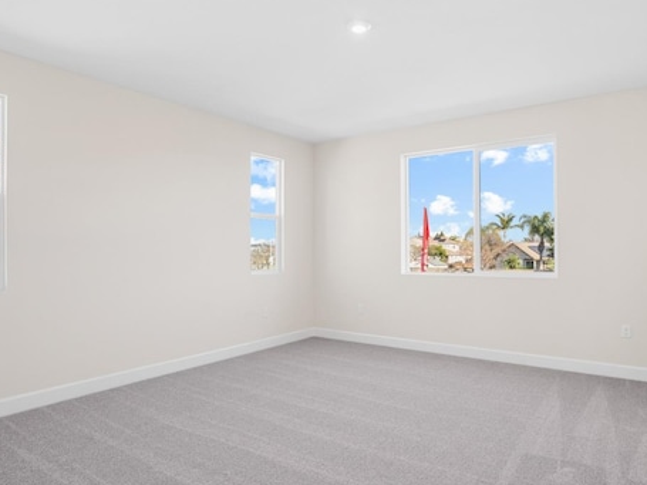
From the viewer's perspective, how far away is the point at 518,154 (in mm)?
4636

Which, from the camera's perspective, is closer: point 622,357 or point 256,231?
point 622,357

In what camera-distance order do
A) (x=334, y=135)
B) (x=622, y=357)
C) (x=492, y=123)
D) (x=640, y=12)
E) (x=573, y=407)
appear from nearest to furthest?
(x=640, y=12) < (x=573, y=407) < (x=622, y=357) < (x=492, y=123) < (x=334, y=135)

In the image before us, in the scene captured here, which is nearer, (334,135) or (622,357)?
(622,357)

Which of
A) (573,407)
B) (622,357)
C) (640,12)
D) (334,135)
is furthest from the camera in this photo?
(334,135)

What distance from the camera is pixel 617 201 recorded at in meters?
3.99

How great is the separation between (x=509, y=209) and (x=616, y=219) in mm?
991

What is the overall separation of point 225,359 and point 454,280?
2.66 m

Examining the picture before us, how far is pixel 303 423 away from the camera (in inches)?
122

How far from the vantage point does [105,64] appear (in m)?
3.60

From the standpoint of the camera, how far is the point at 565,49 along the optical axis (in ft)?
10.3

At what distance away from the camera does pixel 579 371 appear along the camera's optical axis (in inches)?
163

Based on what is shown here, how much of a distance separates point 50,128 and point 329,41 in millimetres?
2282

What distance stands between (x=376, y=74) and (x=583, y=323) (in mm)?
3007

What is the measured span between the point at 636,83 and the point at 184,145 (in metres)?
4.22

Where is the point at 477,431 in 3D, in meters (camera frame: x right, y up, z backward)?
(1.01, -1.23, -2.87)

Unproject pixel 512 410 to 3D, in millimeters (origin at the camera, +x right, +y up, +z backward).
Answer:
(1396, -1236, -3224)

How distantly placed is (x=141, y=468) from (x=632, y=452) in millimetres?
2777

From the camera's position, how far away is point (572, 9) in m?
2.63

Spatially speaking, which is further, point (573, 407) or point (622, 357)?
point (622, 357)

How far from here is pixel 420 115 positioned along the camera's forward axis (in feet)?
15.8

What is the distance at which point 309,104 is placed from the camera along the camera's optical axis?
450cm

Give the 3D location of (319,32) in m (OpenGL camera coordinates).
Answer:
(-0.02, 1.39, -2.98)
